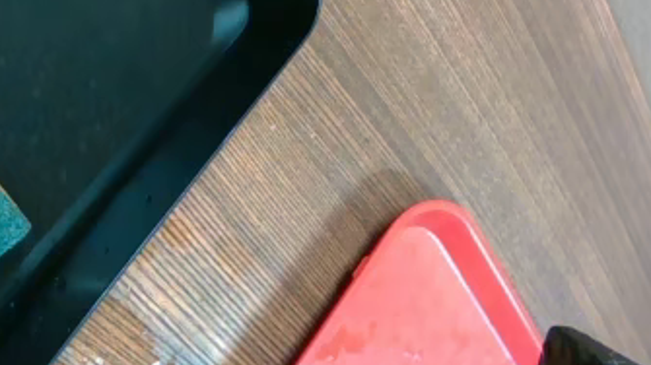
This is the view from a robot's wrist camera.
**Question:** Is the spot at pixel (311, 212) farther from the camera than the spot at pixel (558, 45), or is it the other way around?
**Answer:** the spot at pixel (558, 45)

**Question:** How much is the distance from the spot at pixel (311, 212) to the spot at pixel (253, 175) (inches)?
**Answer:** around 1.5 in

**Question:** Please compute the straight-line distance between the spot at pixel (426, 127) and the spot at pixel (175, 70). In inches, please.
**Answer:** around 6.2 in

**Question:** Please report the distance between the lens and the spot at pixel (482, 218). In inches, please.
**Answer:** around 15.1 in

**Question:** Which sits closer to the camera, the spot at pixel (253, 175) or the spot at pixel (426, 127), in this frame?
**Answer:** the spot at pixel (253, 175)

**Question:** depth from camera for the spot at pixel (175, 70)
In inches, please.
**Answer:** around 9.1 in

